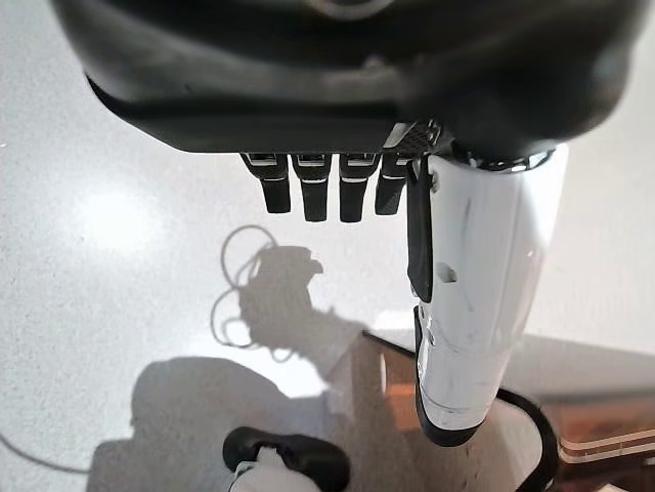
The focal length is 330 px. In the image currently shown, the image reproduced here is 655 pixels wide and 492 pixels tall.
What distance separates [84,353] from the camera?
0.47m

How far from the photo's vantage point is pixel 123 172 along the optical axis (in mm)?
557

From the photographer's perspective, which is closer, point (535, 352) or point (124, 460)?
point (124, 460)

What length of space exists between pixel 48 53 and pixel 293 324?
648 millimetres

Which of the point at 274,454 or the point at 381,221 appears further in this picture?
the point at 381,221

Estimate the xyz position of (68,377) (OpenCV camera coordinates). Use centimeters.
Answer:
(-37.5, 18.9, 46.3)

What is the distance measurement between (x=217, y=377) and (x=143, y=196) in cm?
31.8

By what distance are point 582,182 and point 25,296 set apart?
109.4 cm

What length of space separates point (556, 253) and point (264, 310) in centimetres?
61.5

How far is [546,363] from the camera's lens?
63.1cm

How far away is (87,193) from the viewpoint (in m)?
0.54

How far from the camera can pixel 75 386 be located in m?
0.46

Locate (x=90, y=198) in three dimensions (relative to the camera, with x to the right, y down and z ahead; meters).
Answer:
(-0.397, -0.071, 0.536)

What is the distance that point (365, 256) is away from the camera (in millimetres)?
609

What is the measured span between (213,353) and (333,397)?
0.20 meters

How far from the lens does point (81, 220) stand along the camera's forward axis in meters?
0.52

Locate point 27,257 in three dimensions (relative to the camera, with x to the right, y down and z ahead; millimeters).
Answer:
(-462, 23, 494)

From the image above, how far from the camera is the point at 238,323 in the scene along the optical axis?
20.93 inches

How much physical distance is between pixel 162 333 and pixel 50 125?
401 millimetres

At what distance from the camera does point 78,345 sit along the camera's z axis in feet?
1.56
